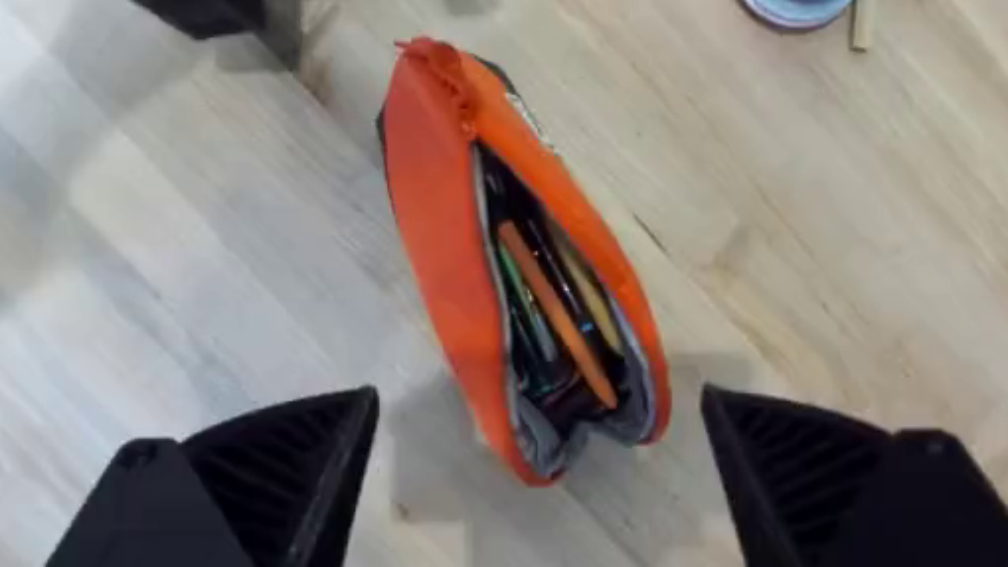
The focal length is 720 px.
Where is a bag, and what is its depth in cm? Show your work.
Position in the image: (453, 255)
Edge pixels: (429, 38), (586, 428)
Apparent span = sqrt((586 - 429)^2 + (428 - 38)^2) = 420 px
Actual span: about 21.0 cm
Distance from the camera = focal length * actual span / apparent span = 720 * 21.0 / 420 = 36.0 cm
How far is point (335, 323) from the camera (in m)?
0.41
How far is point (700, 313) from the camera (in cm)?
41.8
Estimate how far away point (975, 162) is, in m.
0.43
